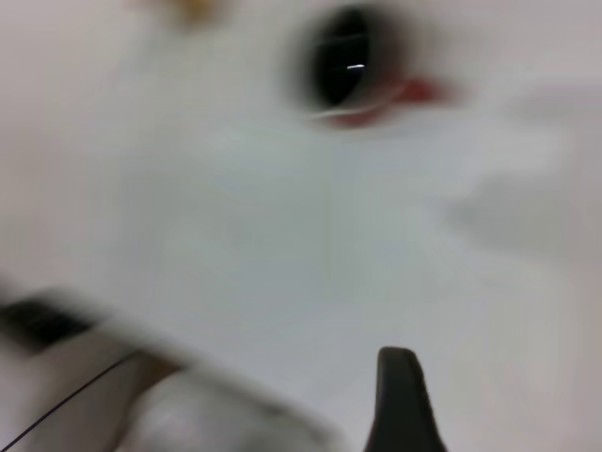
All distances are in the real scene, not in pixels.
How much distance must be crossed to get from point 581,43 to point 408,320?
24.9cm

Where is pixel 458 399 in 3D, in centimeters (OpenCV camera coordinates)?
(13.4, 13.9, 47.5)

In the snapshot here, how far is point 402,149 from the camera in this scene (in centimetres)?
47.8

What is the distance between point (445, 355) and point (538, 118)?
20.2 cm

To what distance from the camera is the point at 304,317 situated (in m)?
0.524

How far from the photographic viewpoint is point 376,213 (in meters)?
0.491

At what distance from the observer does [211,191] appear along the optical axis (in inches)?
21.56

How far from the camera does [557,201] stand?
17.26 inches

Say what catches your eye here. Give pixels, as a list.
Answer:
- cup [353, 74]

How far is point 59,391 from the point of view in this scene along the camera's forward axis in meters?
0.626

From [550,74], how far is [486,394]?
25.3 cm

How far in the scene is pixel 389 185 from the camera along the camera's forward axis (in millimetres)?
485

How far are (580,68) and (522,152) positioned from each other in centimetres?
7.1

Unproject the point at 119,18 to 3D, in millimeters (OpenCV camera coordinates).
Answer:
(-172, -208, 564)

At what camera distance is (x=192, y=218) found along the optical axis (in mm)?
558
